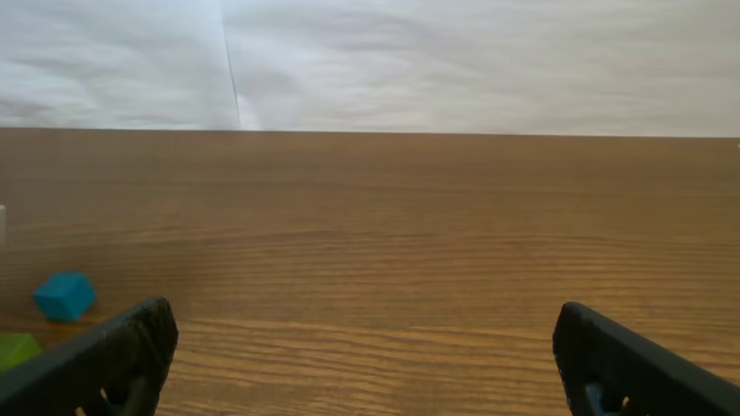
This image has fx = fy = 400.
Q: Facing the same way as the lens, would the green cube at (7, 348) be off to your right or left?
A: left
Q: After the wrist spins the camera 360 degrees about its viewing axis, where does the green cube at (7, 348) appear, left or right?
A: left
